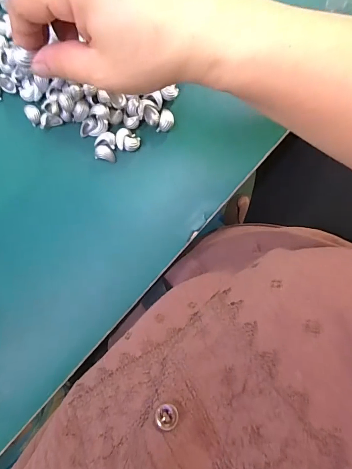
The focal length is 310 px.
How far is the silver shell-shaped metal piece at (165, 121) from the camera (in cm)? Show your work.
Opposite edges: (167, 108), (162, 132)
True size ~ 2.2 cm
Size in pixels = sqrt((167 - 162)**2 + (132 - 108)**2) = 25 px
Distance from the camera = focal length * true size / size in pixels = 310 * 2.2 / 25 = 27.3 cm
